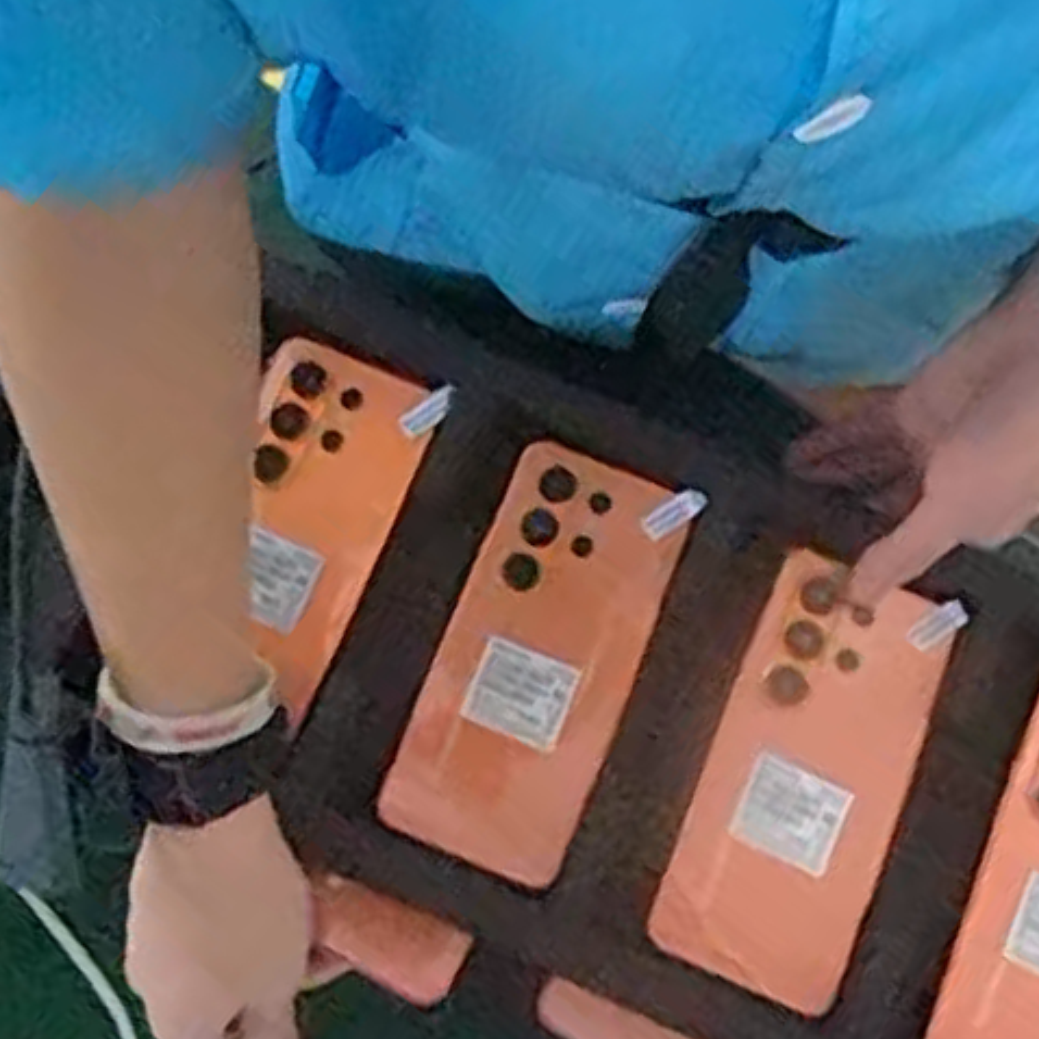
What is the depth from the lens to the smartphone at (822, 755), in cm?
54.1
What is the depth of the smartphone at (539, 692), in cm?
55.4
